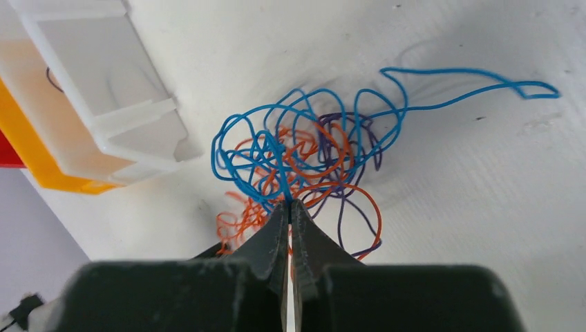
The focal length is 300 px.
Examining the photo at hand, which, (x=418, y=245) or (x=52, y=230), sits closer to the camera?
(x=418, y=245)

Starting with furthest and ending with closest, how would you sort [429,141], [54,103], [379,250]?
[54,103] > [379,250] > [429,141]

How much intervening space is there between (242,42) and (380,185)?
0.139 meters

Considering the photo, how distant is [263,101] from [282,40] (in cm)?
4.7

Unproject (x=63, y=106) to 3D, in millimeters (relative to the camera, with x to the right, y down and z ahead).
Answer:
(-233, -63, 298)

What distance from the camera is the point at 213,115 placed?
26.2cm

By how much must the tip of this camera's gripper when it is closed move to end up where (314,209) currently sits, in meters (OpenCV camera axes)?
(0.018, 0.016, 0.095)

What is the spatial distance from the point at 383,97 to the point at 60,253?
0.916 meters

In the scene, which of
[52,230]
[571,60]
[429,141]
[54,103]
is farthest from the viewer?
[52,230]

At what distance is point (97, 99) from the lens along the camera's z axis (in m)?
0.227

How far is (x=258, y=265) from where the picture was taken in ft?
0.236

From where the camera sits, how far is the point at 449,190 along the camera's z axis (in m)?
0.177

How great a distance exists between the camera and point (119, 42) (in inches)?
9.92

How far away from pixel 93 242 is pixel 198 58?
602 mm

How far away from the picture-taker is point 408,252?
213 millimetres

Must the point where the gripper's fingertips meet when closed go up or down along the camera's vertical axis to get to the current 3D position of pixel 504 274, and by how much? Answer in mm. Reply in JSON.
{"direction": "down", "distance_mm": 47}

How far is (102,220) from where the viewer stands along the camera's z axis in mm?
551

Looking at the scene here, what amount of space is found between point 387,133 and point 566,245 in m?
0.110

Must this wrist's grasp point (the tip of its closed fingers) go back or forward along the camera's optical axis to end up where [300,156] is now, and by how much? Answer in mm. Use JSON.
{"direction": "forward", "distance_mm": 71}

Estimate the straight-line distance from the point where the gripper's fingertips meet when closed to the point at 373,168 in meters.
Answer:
0.076

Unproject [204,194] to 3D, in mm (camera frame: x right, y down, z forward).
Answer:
(-96, 27, 322)

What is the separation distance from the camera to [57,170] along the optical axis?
0.375 meters

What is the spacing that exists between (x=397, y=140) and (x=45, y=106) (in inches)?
12.83

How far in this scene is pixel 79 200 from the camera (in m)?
0.576

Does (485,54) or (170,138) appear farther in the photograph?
(170,138)

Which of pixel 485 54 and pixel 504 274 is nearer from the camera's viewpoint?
pixel 485 54

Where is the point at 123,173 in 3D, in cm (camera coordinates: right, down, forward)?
(-18.1, 0.5, 31.6)
